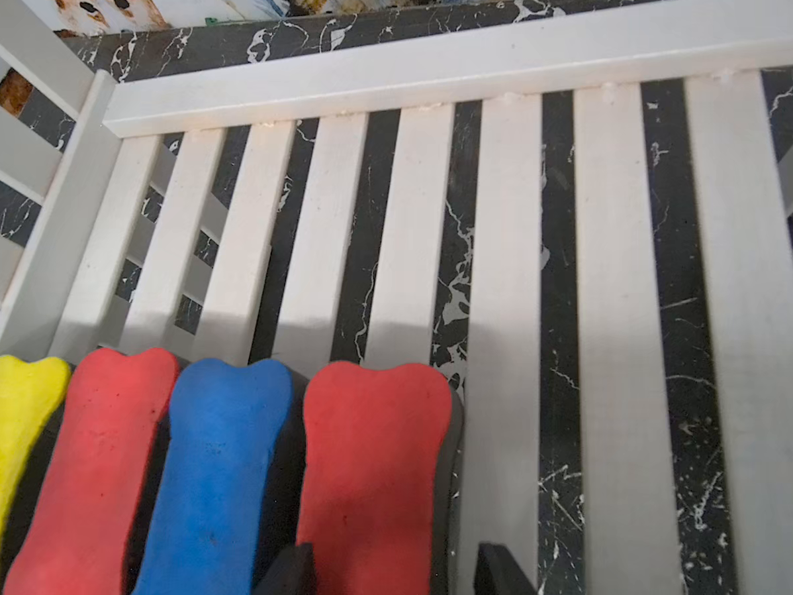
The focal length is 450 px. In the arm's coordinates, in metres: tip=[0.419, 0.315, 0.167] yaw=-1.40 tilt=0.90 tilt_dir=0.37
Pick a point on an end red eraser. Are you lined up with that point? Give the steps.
End red eraser: at (373, 462)
Where the gripper would land, going straight down: (400, 567)
Error right in the image ≈ -0.006 m
Error up in the image ≈ 0.019 m
Image right, in the arm's axes = (cos(yaw), sin(yaw)) = (cos(-1.40), sin(-1.40)) = (0.170, -0.985)
Image up, in the arm's axes = (-sin(yaw), cos(yaw)) = (0.985, 0.170)
Move = error right × image right + error up × image up = -0.006 × (0.170, -0.985) + 0.019 × (0.985, 0.170) = (0.018, 0.009) m
Goal = tip + move = (0.419, 0.315) + (0.018, 0.009) = (0.437, 0.324) m
Length of the move = √(0.018² + 0.009²) = 0.02012 m
Lined up (within 0.02 m)? 0.02012 ≥ 0.02, so no
